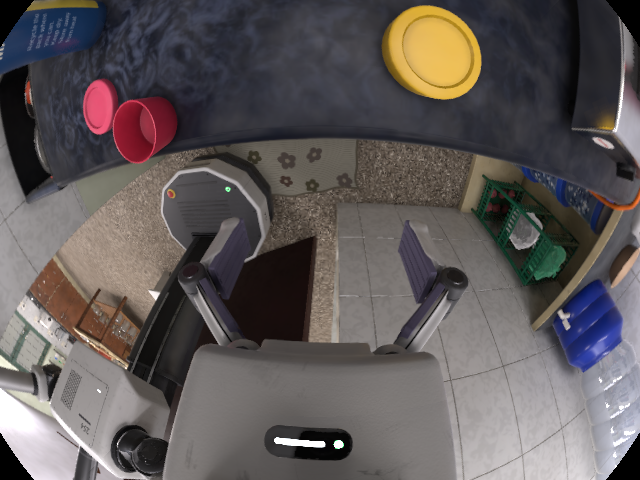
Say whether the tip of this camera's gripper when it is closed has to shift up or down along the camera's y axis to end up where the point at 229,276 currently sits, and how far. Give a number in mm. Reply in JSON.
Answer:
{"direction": "down", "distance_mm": 23}

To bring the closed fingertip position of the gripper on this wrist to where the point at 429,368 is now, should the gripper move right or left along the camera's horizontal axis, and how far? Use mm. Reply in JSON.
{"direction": "right", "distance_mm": 26}

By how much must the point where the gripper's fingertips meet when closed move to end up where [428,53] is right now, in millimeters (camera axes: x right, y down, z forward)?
(81, -140, -20)

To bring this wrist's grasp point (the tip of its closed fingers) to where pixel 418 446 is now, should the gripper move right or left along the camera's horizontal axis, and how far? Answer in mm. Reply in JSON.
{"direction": "right", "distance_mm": 19}

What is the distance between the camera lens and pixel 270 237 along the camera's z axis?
1319 millimetres

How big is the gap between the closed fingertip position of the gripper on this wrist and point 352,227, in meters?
0.854

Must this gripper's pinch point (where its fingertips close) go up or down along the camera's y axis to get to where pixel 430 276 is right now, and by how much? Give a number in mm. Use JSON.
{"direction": "down", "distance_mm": 20}

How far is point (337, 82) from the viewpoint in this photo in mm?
160

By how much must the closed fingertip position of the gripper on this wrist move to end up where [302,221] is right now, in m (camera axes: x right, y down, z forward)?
(-0.099, -0.098, 1.099)

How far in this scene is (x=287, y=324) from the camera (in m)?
0.868

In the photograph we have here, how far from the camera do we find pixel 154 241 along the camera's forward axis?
1400mm

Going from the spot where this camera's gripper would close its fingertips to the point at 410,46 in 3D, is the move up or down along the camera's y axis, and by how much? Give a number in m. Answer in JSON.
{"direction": "up", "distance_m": 0.142}

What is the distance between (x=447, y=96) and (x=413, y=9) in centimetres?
7.8

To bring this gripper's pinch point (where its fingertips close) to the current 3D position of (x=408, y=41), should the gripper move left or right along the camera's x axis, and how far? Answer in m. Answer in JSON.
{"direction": "right", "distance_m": 0.064}

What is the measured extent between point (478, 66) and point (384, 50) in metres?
0.081

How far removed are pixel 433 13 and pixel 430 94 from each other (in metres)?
0.072

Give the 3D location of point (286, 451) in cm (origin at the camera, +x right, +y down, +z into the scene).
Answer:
(-0.7, 4.5, 3.2)

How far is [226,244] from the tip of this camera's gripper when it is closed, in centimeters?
5.8

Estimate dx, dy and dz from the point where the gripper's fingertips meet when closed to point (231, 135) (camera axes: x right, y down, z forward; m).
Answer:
(-0.090, -0.099, 0.058)

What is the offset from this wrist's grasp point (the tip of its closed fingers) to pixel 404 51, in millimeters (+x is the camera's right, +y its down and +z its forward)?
(61, -138, -17)
